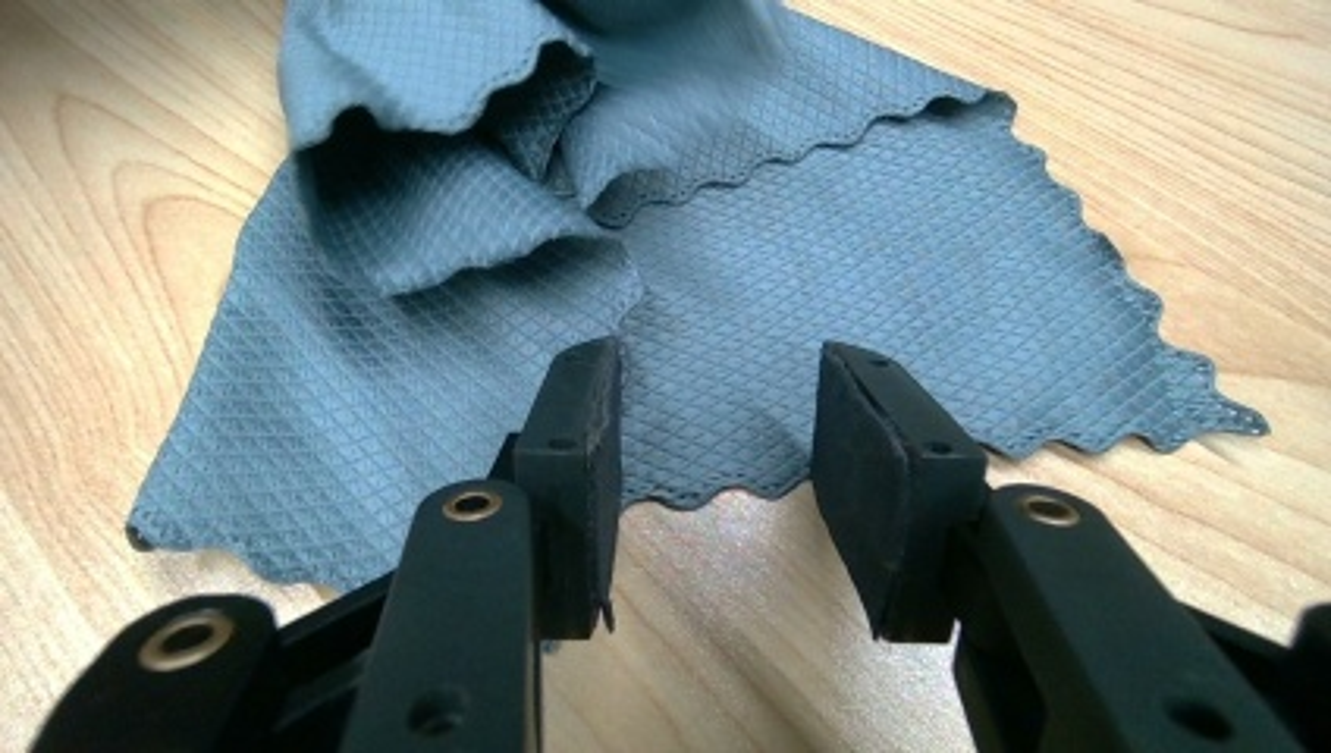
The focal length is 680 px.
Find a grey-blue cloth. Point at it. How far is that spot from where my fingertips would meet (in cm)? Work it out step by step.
Where the fingertips would meet: pixel (717, 428), depth: about 11.2 cm
Grey-blue cloth: pixel (516, 211), depth: about 11.5 cm
Forward = object depth - fingertip depth = 11.5 - 11.2 = 0.3 cm
Right of the fingertips: about -3.4 cm
Down from the fingertips: about -3.6 cm
Distance = sqrt(forward^2 + right^2 + down^2) = sqrt(0.3^2 + (-3.4)^2 + (-3.6)^2) = 5.0 cm
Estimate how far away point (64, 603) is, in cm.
9.9
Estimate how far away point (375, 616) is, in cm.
6.4
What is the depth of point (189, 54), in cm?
16.4
